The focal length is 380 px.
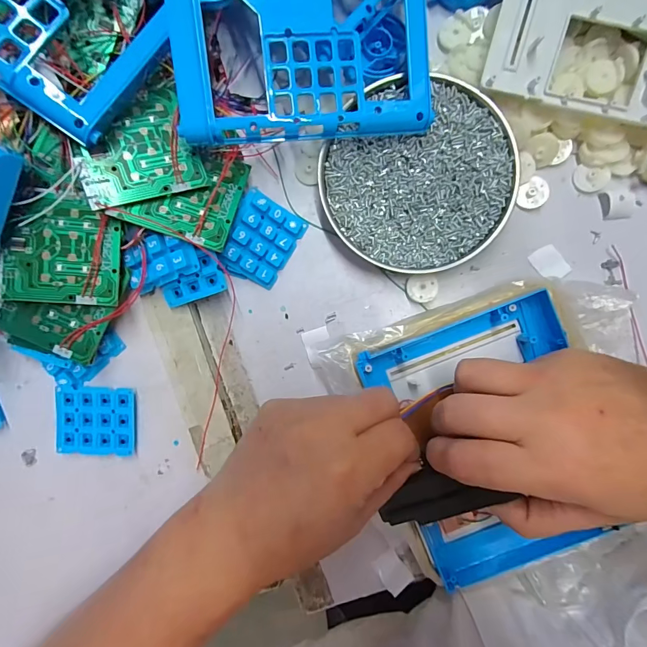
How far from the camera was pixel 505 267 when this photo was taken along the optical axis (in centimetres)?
28.7

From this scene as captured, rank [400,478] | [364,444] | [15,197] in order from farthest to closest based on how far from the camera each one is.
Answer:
1. [15,197]
2. [400,478]
3. [364,444]

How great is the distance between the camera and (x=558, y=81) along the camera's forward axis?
28.0 cm

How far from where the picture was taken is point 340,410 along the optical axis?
0.189 metres

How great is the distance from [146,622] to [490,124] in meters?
0.348

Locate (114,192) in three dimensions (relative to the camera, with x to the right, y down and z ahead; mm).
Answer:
(-131, -82, 239)

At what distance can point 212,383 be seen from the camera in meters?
0.283

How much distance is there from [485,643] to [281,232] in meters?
0.302

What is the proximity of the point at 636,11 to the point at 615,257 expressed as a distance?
160 mm

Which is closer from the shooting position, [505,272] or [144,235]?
[144,235]

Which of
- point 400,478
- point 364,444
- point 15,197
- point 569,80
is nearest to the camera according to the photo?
point 364,444

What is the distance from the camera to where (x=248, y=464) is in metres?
0.195

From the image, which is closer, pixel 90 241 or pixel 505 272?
pixel 90 241

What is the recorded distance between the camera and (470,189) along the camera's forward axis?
270mm

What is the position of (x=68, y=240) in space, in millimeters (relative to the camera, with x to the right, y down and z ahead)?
(-167, -55, 249)

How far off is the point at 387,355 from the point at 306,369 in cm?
6.7

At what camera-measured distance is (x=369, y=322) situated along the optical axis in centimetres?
29.2

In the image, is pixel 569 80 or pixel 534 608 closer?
pixel 534 608

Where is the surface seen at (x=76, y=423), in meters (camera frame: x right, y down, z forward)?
(-0.184, 0.075, 0.283)

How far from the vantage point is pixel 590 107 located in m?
0.264

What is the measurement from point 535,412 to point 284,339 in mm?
177

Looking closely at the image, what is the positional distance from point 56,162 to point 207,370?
0.556 ft

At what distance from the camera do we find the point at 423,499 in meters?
0.222
